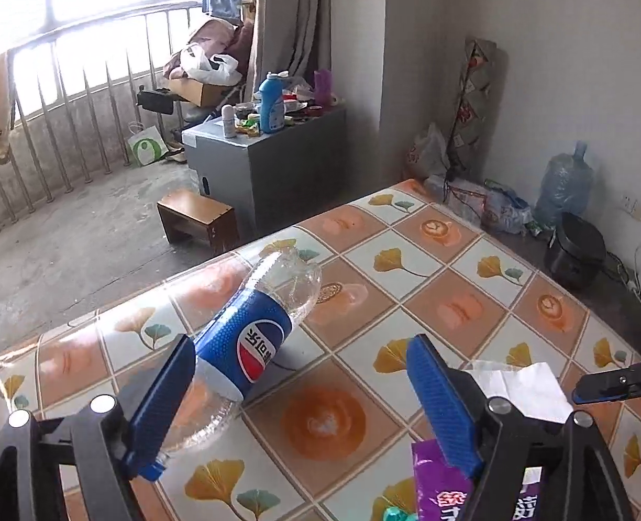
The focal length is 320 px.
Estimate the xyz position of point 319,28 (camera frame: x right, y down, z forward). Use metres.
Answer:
(0.017, -1.005, 1.134)

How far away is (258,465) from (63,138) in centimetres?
207.4

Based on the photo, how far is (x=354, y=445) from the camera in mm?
224

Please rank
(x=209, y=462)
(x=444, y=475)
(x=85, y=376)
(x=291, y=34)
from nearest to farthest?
1. (x=444, y=475)
2. (x=209, y=462)
3. (x=85, y=376)
4. (x=291, y=34)

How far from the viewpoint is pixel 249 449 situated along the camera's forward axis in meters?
0.218

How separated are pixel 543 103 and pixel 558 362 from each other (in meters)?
1.453

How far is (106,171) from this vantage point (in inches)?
66.50

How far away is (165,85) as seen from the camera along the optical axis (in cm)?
147.5

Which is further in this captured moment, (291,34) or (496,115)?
(496,115)

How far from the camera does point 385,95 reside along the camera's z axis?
3.848 ft

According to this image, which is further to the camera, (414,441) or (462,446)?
(414,441)

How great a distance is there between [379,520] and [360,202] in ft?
1.375

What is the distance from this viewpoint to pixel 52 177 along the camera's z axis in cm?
141.2

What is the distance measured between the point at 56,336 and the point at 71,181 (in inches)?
73.38

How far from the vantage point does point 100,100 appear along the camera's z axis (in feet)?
4.720

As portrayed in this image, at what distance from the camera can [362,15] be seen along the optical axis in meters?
0.997

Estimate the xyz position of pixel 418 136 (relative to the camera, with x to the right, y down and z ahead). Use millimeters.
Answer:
(470, -581, 1403)

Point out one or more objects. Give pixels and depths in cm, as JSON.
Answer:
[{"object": "tissue", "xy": [520, 390], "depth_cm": 23.7}, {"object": "bottle", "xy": [245, 346], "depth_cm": 22.8}, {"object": "table", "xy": [449, 309], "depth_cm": 33.1}, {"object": "noodle packet", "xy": [449, 498], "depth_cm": 14.6}]
